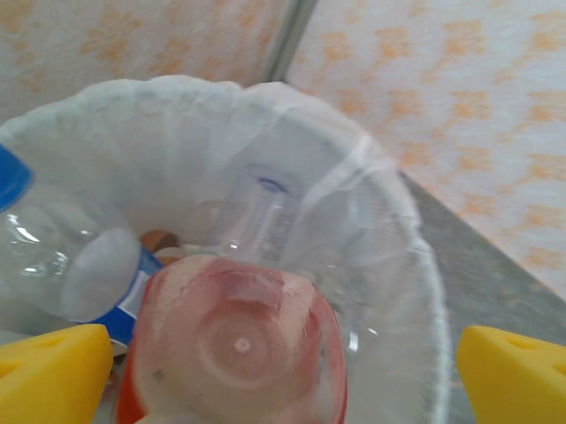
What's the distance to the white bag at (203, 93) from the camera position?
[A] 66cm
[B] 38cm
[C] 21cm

[C] 21cm

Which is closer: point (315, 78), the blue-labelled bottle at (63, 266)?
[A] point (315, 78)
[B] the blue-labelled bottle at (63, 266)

[B] the blue-labelled bottle at (63, 266)

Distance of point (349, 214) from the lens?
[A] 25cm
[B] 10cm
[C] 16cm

[A] 25cm

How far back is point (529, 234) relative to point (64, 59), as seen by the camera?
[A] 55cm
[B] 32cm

[B] 32cm

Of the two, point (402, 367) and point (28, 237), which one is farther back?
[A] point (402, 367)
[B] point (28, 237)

[A] point (402, 367)

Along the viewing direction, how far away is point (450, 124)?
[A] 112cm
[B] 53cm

[B] 53cm

